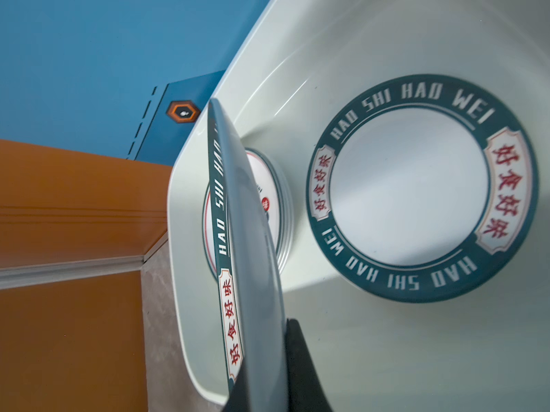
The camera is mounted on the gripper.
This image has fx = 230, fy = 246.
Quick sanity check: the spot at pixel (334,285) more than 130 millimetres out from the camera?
Yes.
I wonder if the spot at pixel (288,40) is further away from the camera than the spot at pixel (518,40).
Yes.
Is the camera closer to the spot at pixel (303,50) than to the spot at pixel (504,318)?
No.
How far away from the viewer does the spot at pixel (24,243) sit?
That's 559 millimetres.
